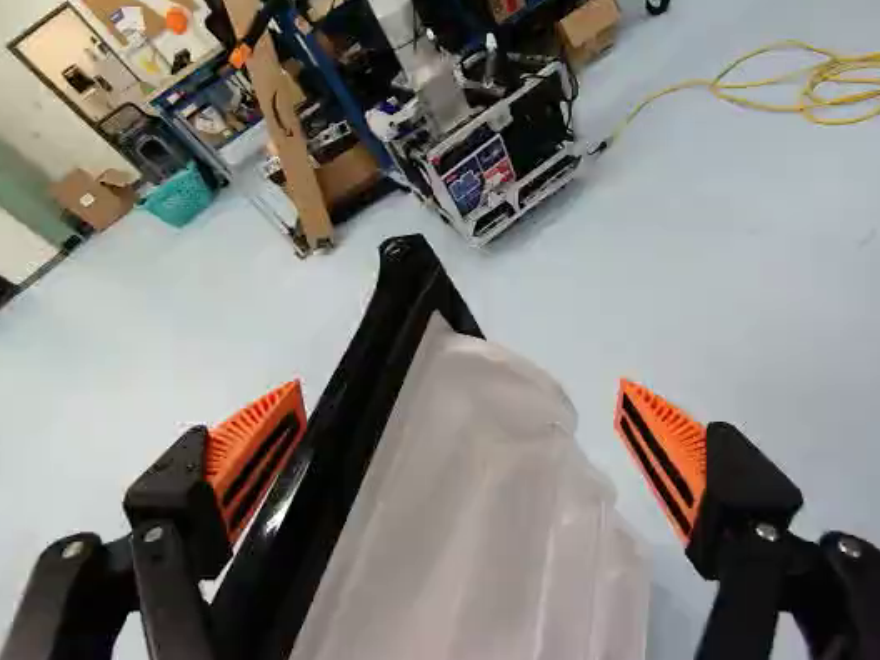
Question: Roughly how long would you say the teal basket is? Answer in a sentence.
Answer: At full length, the teal basket measures close to 48 cm.

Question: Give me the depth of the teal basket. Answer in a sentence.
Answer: In camera coordinates, the teal basket has a depth of 333 cm.

